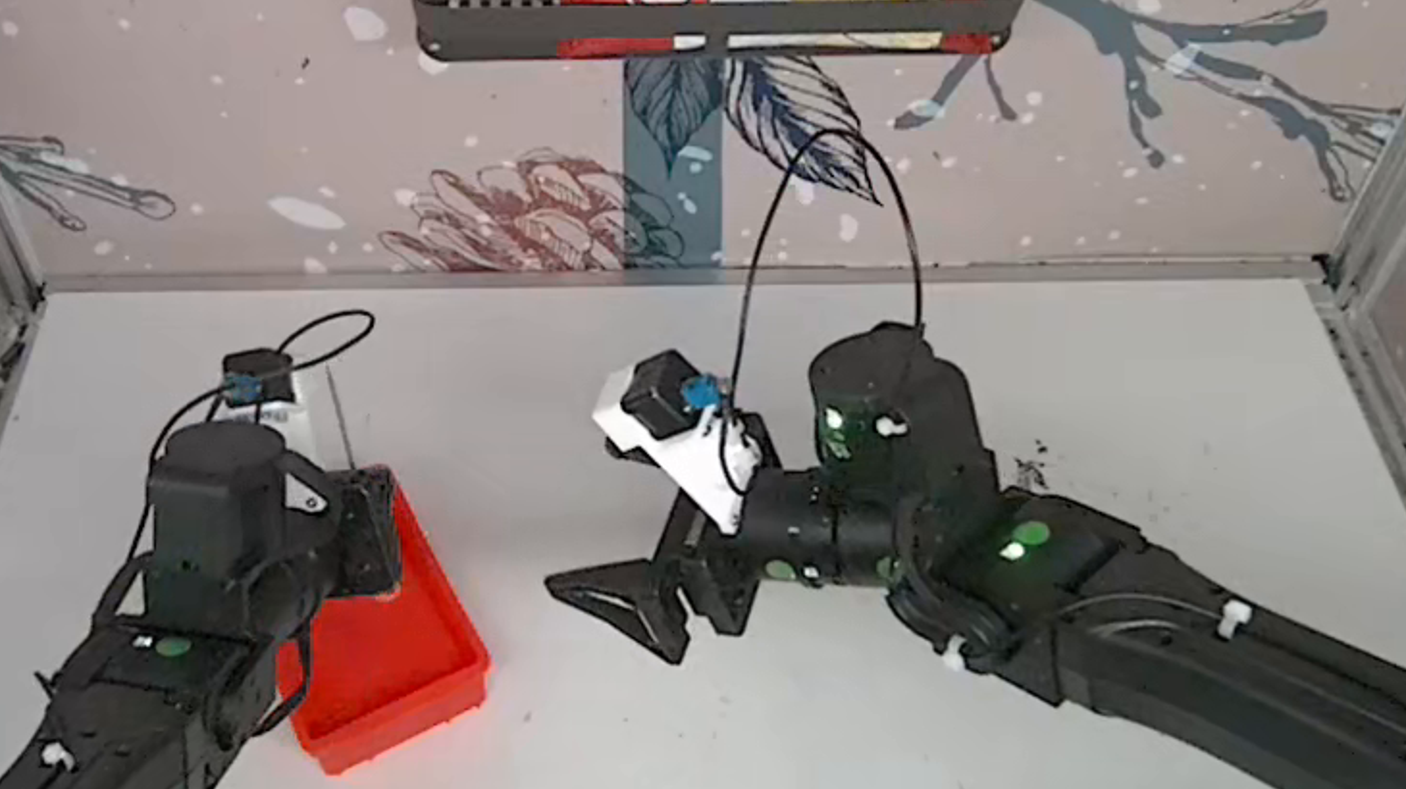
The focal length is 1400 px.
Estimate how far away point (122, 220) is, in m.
1.223
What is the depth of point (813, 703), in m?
0.969
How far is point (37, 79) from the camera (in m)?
1.110
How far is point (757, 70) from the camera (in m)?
1.132
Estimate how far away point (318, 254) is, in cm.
126.4
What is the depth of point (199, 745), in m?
0.601
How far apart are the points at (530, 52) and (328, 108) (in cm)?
27.8
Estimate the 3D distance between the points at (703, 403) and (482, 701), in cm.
39.7
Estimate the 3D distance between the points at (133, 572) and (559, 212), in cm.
63.7
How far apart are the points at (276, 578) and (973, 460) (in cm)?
35.4
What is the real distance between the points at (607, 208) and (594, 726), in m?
0.474
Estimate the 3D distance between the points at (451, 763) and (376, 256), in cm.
49.6
